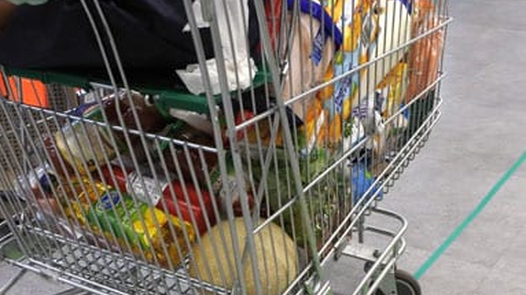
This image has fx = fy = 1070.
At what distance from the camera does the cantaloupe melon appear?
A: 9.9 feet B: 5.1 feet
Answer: B
